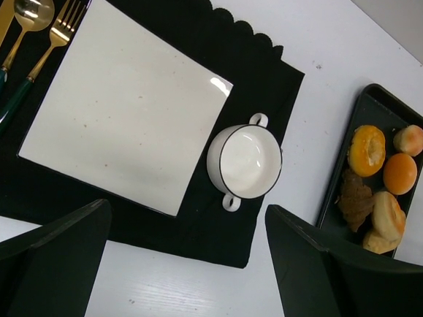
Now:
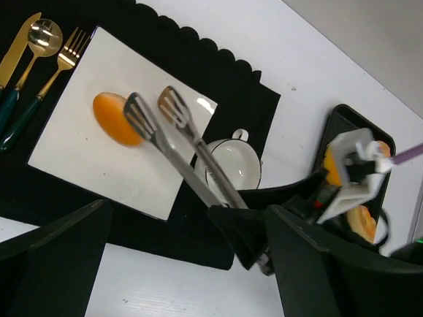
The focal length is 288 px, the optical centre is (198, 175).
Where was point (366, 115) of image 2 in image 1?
[399, 96]
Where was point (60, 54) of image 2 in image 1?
[52, 28]
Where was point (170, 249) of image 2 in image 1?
[180, 246]
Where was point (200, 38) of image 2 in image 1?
[214, 8]
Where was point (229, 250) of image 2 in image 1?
[244, 248]
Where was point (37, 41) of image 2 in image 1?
[25, 12]
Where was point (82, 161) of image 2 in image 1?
[81, 151]
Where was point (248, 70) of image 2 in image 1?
[268, 45]
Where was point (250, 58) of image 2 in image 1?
[270, 32]
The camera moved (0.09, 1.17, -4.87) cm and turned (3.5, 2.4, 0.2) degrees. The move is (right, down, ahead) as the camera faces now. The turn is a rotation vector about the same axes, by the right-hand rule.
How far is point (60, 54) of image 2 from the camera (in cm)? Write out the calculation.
In image 1: (52, 28)
Lens distortion: small
Without the rotation = (52, 28) rotated by (-3.5, -2.4, -0.2) degrees = (41, 47)
Shift in x = 41 - 60 = -19 px
Pixels from centre = 41 - 198 = -157 px
Depth = (focal length · move right - pixels from centre · move ahead) / shift = (288 · 0.09 - (-157) · (-4.87)) / (-19) = (25.92 - 764.59) / (-19) = -738.67 / (-19) = 38.9 cm
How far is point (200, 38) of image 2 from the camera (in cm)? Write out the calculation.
In image 1: (214, 8)
Lens distortion: small
Without the rotation = (214, 8) rotated by (-3.5, -2.4, -0.2) degrees = (201, 31)
Shift in y = 31 - 38 = -7 px, too small to triangulate
Depth ≈ 48.2 cm
